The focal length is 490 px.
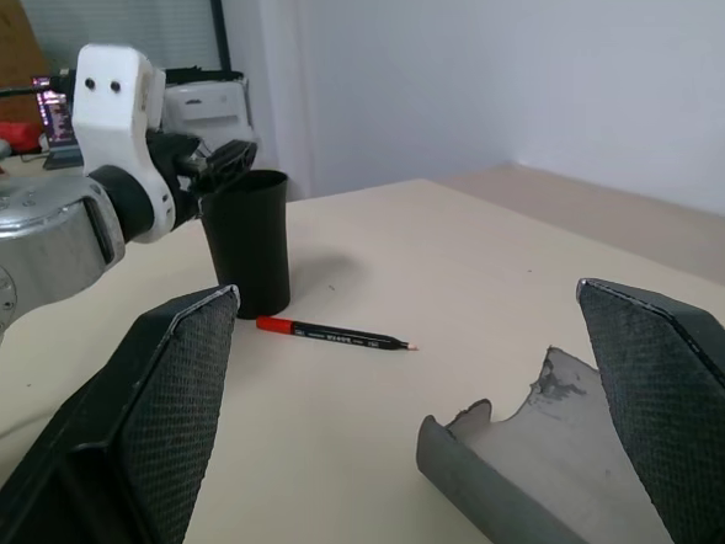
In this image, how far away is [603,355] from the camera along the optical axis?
9.3 cm

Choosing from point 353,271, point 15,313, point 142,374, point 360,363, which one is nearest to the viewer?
point 142,374

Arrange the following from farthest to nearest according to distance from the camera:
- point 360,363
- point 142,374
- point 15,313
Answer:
point 360,363, point 15,313, point 142,374

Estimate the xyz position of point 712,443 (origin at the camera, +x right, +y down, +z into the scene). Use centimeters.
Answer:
(4.6, 2.2, 6.3)

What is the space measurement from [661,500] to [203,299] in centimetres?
8.0

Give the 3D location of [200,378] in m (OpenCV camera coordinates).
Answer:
(-0.026, 0.017, 0.079)

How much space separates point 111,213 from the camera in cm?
27.4

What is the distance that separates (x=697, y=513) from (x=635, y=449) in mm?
15

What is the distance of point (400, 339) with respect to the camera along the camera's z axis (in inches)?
15.73

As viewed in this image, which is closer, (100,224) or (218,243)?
(100,224)

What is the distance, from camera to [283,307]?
447 millimetres

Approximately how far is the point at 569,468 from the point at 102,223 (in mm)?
293

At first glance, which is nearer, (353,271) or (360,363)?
(360,363)

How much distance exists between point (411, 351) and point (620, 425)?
0.299 meters

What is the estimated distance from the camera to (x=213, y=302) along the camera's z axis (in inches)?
3.48

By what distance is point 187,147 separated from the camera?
331mm

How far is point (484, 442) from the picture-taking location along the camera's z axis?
28.9 centimetres

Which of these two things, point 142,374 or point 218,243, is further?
point 218,243

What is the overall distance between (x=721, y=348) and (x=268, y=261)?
1.218ft

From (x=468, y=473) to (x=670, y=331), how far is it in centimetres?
18.4

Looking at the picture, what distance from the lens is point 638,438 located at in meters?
0.079

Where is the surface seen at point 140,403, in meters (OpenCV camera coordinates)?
(-0.028, 0.017, 0.061)

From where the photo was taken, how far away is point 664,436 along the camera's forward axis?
0.238ft
